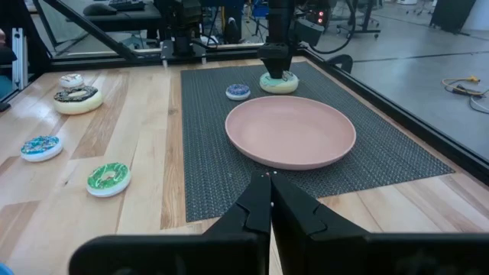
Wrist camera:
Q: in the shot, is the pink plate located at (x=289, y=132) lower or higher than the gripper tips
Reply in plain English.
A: In the shot, the pink plate located at (x=289, y=132) appears higher than the gripper tips.
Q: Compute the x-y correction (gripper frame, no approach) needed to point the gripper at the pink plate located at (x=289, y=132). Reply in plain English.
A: Aligning the claw with the pink plate located at (x=289, y=132) in the gripper frame takes 5.9 centimeters right and 7.5 centimeters down.
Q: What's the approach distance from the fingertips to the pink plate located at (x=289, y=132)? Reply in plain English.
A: The approach-axis offset between the TCP and the pink plate located at (x=289, y=132) is 28.3 centimeters.
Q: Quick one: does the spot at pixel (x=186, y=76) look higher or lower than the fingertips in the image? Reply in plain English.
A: The spot at pixel (x=186, y=76) is higher in the image.
